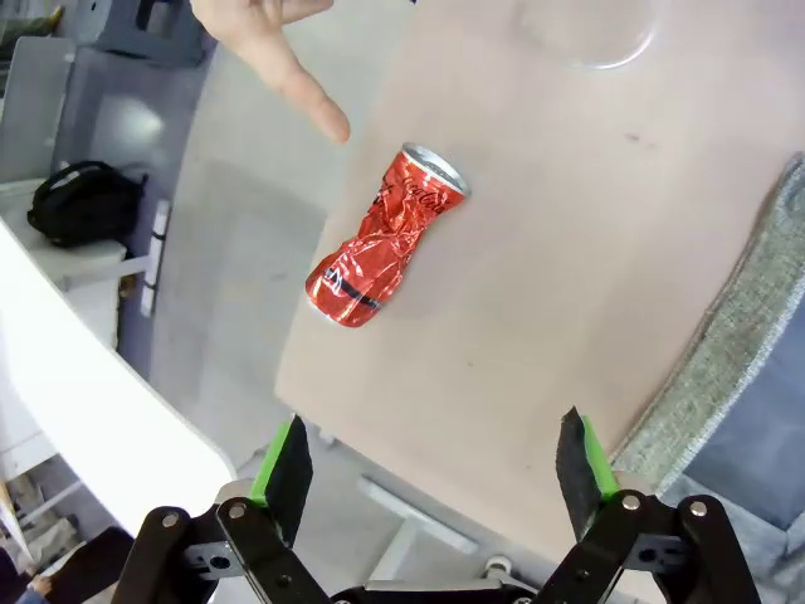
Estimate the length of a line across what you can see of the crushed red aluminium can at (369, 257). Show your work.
Physical span ≈ 13.1 cm
Edge pixels: (326, 315), (443, 160)
Apparent span = sqrt((443 - 326)^2 + (315 - 160)^2) = 194 px
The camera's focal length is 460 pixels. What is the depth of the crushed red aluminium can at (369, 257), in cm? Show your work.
Distance = focal length * physical span / apparent span = 460 * 13.1 / 194 = 31.1 cm
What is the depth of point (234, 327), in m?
1.469
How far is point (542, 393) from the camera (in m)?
0.318
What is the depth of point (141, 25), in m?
1.149
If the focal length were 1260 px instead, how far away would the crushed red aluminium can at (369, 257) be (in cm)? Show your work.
Distance = focal length * physical span / apparent span = 1260 * 13.1 / 194 = 85.1 cm
